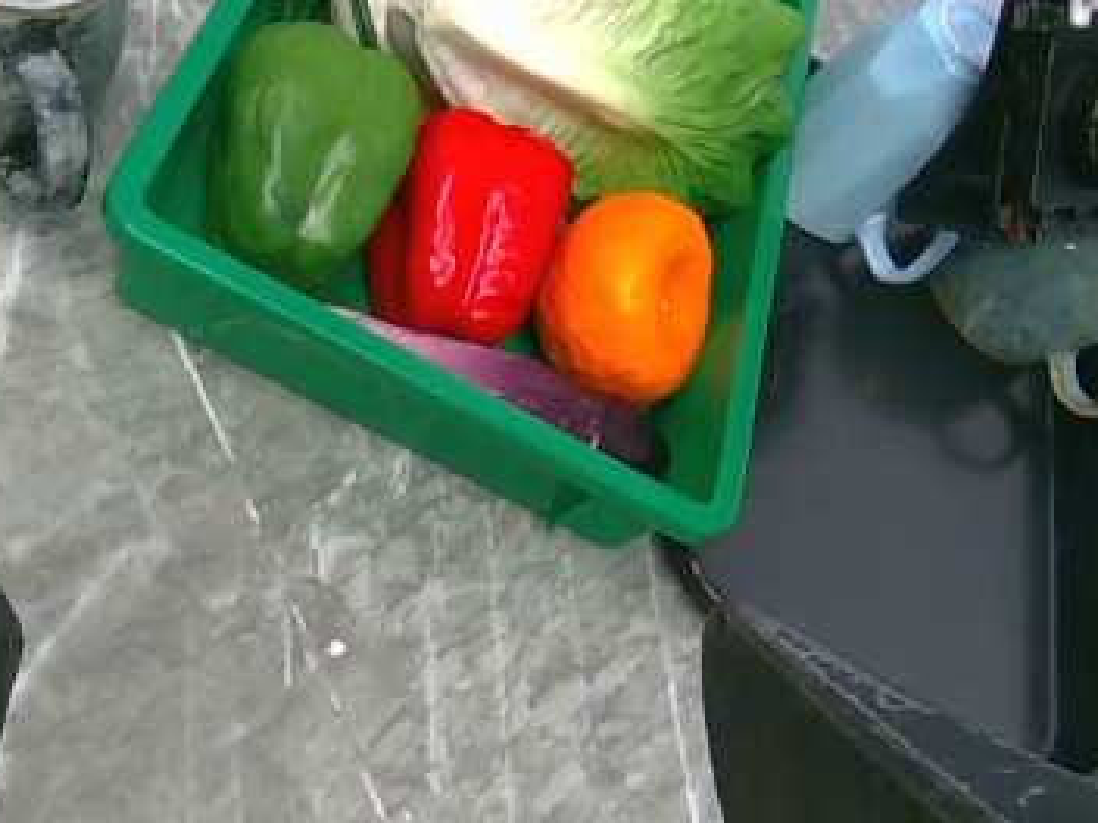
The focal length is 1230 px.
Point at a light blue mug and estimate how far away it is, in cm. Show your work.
Position in the image: (899, 82)
Endpoints: (863, 255), (911, 7)
Size in pixels = sqrt((911 - 863)^2 + (255 - 7)^2) = 253 px
Physical size ≈ 12.0 cm
Distance = focal length * physical size / size in pixels = 1230 * 12.0 / 253 = 58.3 cm
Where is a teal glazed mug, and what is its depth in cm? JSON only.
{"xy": [1034, 303], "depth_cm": 60.3}
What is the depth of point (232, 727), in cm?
39.9
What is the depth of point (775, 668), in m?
0.120
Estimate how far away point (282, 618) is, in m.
0.421
